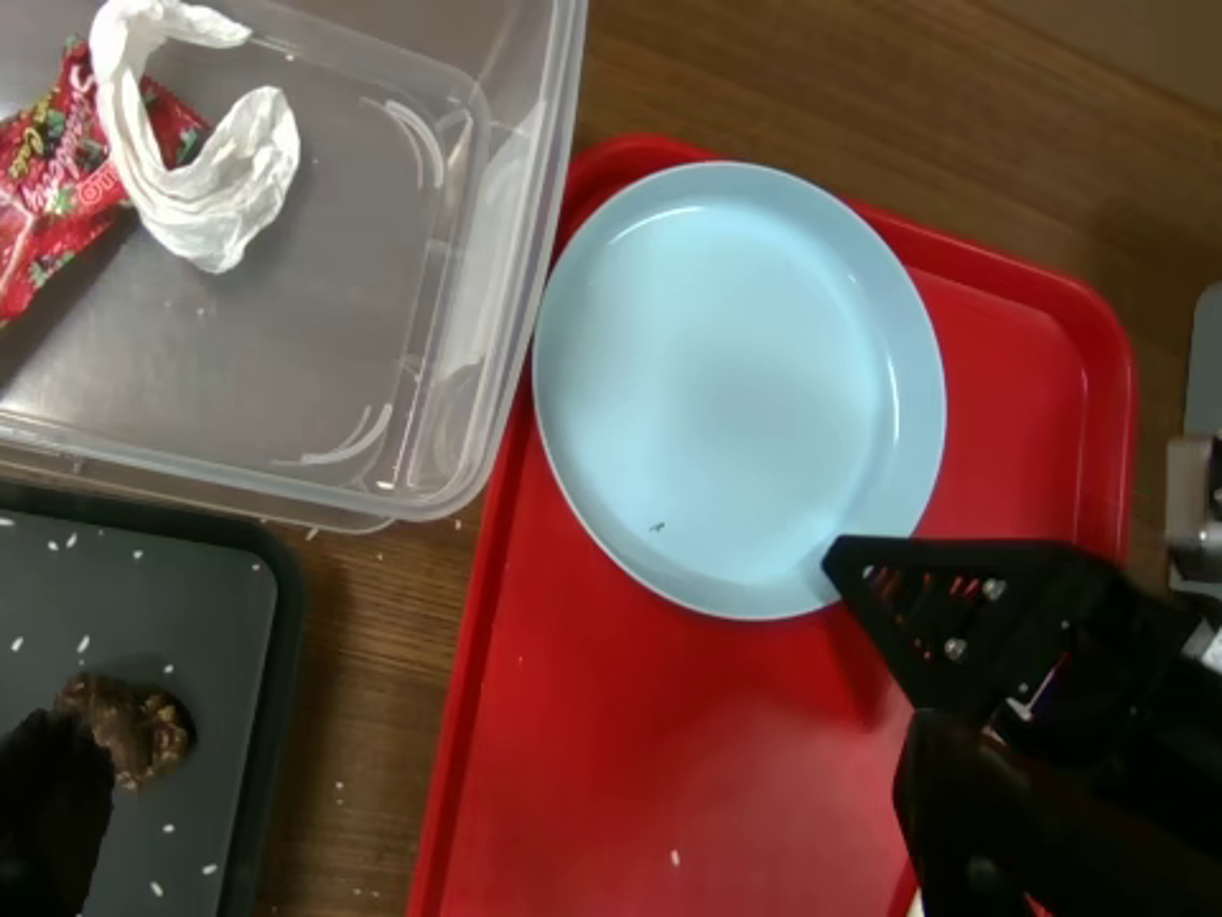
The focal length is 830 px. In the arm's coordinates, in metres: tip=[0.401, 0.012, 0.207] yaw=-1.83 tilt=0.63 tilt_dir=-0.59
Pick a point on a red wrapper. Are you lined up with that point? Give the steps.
Red wrapper: pixel (29, 199)
Going straight down, the gripper lands at: (360, 630)
Error right in the picture ~ -0.116 m
Error up in the picture ~ 0.142 m
Picture right, in the arm's axes = (cos(yaw), sin(yaw)) = (cos(-1.83), sin(-1.83)) = (-0.256, -0.967)
Picture up, in the arm's axes = (-sin(yaw), cos(yaw)) = (0.967, -0.256)
Move = error right * picture right + error up * picture up = -0.116 * (-0.256, -0.967) + 0.142 * (0.967, -0.256) = (0.167, 0.076) m
Goal = tip + move = (0.401, 0.012) + (0.167, 0.076) = (0.568, 0.088) m
Distance to move = sqrt(0.167**2 + 0.076**2) = 0.183 m
Lined up (within 0.02 m)? 0.183 >= 0.02, so no
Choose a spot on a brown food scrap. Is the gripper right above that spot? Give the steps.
Brown food scrap: pixel (136, 717)
Going straight down, the gripper lands at: (360, 630)
Error right in the picture ~ -0.072 m
Error up in the picture ~ -0.026 m
Picture right, in the arm's axes = (cos(yaw), sin(yaw)) = (cos(-1.83), sin(-1.83)) = (-0.256, -0.967)
Picture up, in the arm's axes = (-sin(yaw), cos(yaw)) = (0.967, -0.256)
Move = error right * picture right + error up * picture up = -0.072 * (-0.256, -0.967) + (-0.026) * (0.967, -0.256) = (-0.007, 0.076) m
Goal = tip + move = (0.401, 0.012) + (-0.007, 0.076) = (0.394, 0.088) m
Distance to move = sqrt((-0.007)**2 + 0.076**2) = 0.076 m
Lined up (within 0.02 m)? 0.076 >= 0.02, so no
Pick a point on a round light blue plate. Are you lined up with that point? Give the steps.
Round light blue plate: pixel (742, 408)
Going straight down, the gripper lands at: (360, 630)
Error right in the picture ~ 0.156 m
Error up in the picture ~ 0.092 m
Picture right, in the arm's axes = (cos(yaw), sin(yaw)) = (cos(-1.83), sin(-1.83)) = (-0.256, -0.967)
Picture up, in the arm's axes = (-sin(yaw), cos(yaw)) = (0.967, -0.256)
Move = error right * picture right + error up * picture up = 0.156 * (-0.256, -0.967) + 0.092 * (0.967, -0.256) = (0.049, -0.174) m
Goal = tip + move = (0.401, 0.012) + (0.049, -0.174) = (0.450, -0.162) m
Distance to move = sqrt(0.049**2 + (-0.174)**2) = 0.181 m
Lined up (within 0.02 m)? 0.181 >= 0.02, so no
